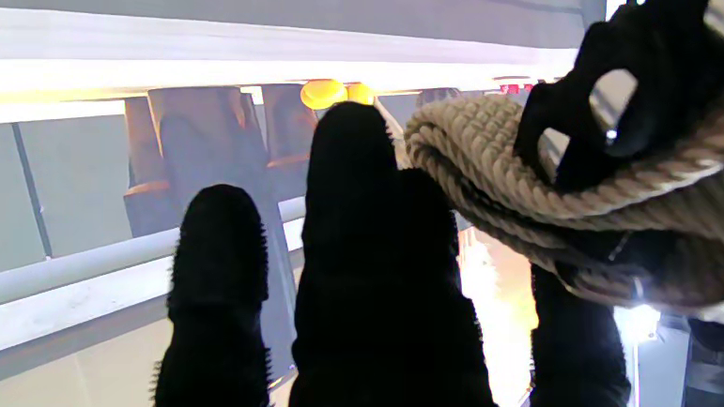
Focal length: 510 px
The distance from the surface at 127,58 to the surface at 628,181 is 38.1 centimetres.
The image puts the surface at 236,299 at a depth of 11.0 centimetres.
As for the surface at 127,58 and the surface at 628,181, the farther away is the surface at 127,58.
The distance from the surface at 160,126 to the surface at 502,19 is 58.8 centimetres.
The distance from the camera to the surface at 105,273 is 37.1 centimetres.
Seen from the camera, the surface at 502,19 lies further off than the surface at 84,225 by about 42.7 centimetres.
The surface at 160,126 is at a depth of 40.1 centimetres.
